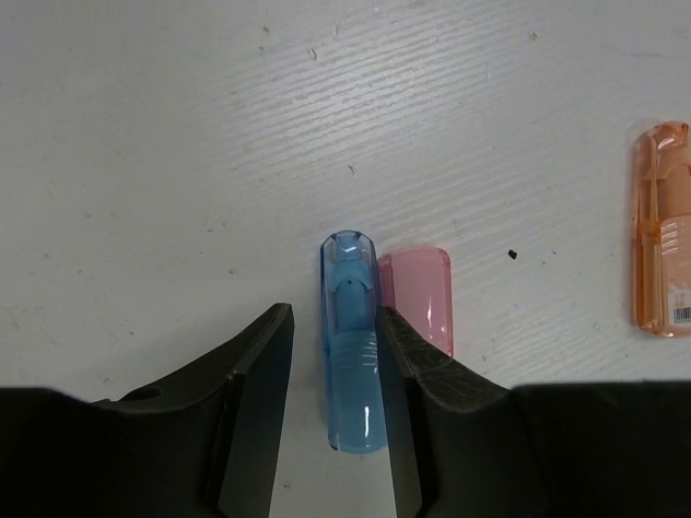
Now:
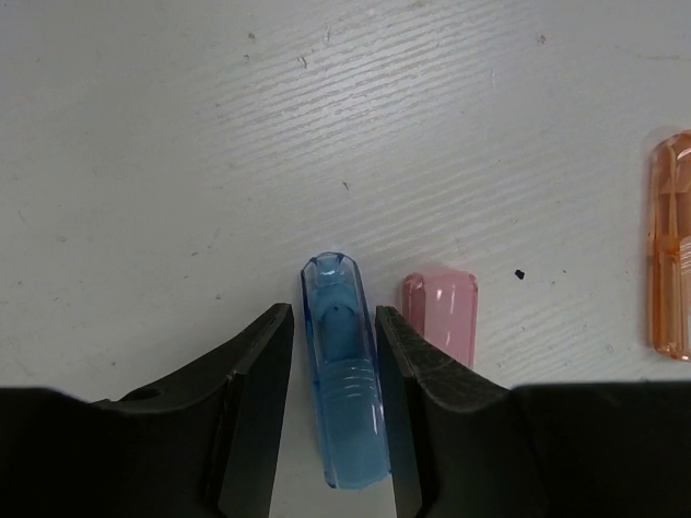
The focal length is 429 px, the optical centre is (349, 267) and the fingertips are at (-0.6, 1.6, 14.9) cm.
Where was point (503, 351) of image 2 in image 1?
[497, 327]
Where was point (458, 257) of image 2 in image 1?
[455, 237]
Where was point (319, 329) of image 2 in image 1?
[333, 300]
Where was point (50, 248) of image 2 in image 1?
[75, 224]
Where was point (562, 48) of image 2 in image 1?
[552, 45]
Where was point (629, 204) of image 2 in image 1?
[614, 191]
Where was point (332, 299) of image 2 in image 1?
[347, 273]
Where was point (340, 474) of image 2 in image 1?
[343, 439]
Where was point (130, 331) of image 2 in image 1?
[148, 302]
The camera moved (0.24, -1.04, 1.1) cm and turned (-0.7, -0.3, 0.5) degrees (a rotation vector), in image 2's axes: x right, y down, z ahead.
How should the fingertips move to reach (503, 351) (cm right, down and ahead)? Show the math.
Match in image 1: (497, 327)
Lens distortion: small
With the camera's turn undone = (497, 327) rotated by (0.7, 0.3, -0.5) degrees = (500, 320)
Disparity in y = 320 - 351 = -31 px
Pixels from centre = 320 - 267 = 53 px
Depth = (focal length * move down - pixels from centre * move ahead) / disparity = (429 * (-1.04) - 53 * 1.1) / (-31) = (-446.16 - 58.3) / (-31) = -504.46 / (-31) = 16.3 cm
Right of the camera = (x - centre x) * depth / focal length = (503 - 349) * 16.3 / 429 = 5.9 cm
Down from the camera = (y - centre y) * depth / focal length = (351 - 267) * 16.3 / 429 = 3.2 cm
From the fingertips = (right, down, depth) - fingertips = (5.9, 3.2, 16.3) - (-0.6, 1.6, 14.9) = (6.5, 1.6, 1.4) cm
Between the fingers? no
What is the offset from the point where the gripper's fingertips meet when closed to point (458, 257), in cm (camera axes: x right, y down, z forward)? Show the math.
Match in image 1: (455, 237)
Lens distortion: small
With the camera's turn undone = (455, 237) rotated by (0.7, 0.3, -0.5) degrees = (457, 231)
Disparity in y = 231 - 257 = -26 px
Pixels from centre = 231 - 267 = -36 px
Depth = (focal length * move down - pixels from centre * move ahead) / disparity = (429 * (-1.04) - (-36) * 1.1) / (-26) = (-446.16 - (-39.6)) / (-26) = -406.56 / (-26) = 15.6 cm
Right of the camera = (x - centre x) * depth / focal length = (458 - 349) * 15.6 / 429 = 4.0 cm
Down from the camera = (y - centre y) * depth / focal length = (257 - 267) * 15.6 / 429 = -0.4 cm
From the fingertips = (right, down, depth) - fingertips = (4.0, -0.4, 15.6) - (-0.6, 1.6, 14.9) = (4.6, -2.0, 0.7) cm
Between the fingers? no
